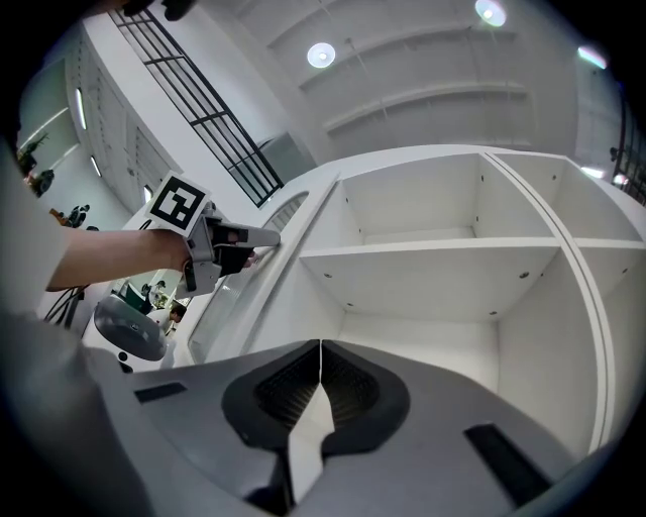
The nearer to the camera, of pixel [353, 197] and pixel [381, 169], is pixel [381, 169].
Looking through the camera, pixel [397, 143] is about 259 cm away.
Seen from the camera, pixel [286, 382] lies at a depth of 7 cm.
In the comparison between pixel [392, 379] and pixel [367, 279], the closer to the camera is pixel [392, 379].
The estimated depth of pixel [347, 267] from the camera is 24 cm.
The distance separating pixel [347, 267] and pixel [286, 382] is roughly 19 cm.
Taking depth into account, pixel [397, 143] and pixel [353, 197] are 350 cm apart.
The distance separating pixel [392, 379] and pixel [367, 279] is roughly 20 cm.
